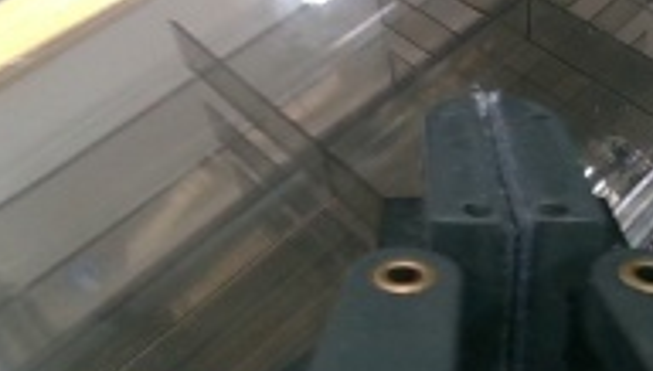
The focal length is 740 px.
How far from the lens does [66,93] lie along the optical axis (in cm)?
19.3

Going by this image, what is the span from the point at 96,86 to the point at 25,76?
0.062 feet

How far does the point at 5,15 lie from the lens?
0.38 m

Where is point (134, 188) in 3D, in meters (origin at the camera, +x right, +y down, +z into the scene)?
(-0.055, 0.000, 0.223)

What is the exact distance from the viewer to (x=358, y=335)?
65mm

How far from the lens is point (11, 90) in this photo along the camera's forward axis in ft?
0.60

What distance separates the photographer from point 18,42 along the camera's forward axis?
36.7 centimetres

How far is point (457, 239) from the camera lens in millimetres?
80

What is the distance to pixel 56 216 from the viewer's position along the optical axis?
211mm

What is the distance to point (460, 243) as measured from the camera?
3.16 inches

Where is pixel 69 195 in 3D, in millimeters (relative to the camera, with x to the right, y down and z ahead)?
(-69, 2, 210)

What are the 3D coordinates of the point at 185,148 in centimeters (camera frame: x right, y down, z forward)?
(-4.1, -1.2, 22.7)

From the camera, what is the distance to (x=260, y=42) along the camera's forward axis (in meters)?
0.22
